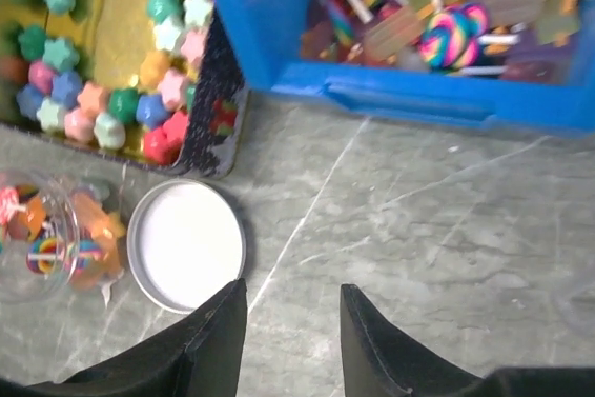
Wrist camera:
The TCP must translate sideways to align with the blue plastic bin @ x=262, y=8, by 0.6 inches left.
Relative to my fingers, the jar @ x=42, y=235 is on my left.
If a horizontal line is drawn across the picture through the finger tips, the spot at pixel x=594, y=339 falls below it.
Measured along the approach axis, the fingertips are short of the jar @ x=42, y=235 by 4.2 inches.
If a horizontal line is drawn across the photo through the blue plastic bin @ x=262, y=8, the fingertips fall below it.
